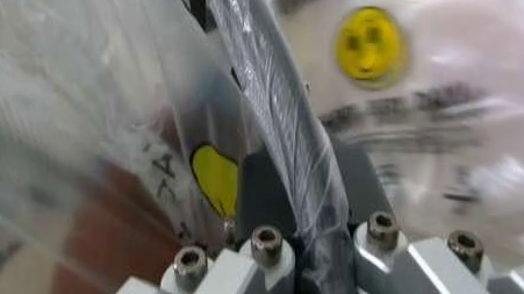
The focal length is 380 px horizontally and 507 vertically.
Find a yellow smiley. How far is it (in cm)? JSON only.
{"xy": [370, 45], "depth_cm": 41.0}
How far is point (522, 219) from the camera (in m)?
0.31
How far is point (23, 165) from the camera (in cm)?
18.3
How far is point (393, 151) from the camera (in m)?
0.42
